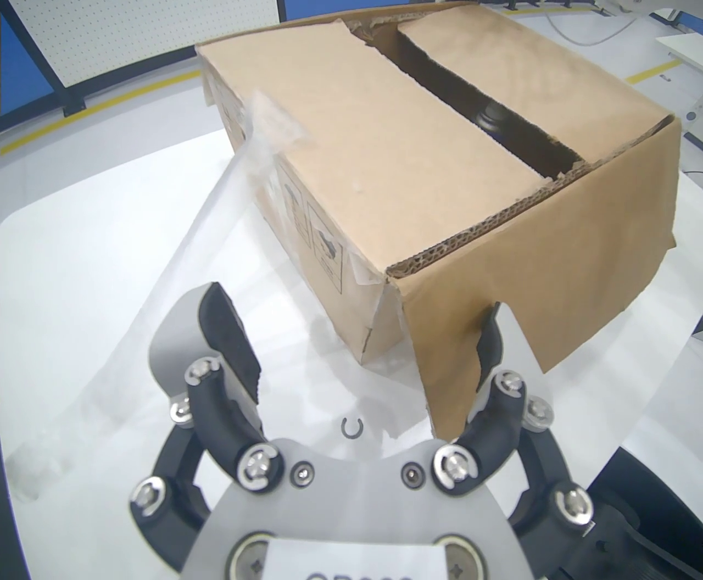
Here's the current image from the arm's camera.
Input: Checking: how far is the spot at (476,62) from my camera right now (cm)? Format: JSON
Output: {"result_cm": 22.1}
Input: How far away from the viewer does the spot at (368,401) sit (cm)? Format: JSON
Output: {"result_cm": 22.8}
Input: Guess how far the spot at (534,404) is from the lens. Report lengths in cm. Format: JSON
Output: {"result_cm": 8.0}
Input: does the camera sit more than 300 cm from the spot at (80,174)
Format: JSON
Output: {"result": false}
